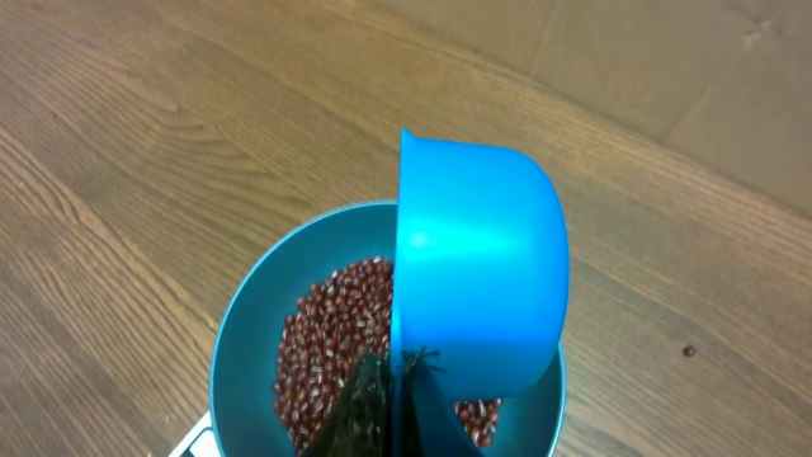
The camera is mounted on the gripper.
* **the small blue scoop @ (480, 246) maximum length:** 6.7 cm.
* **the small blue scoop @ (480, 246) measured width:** 4.3 cm.
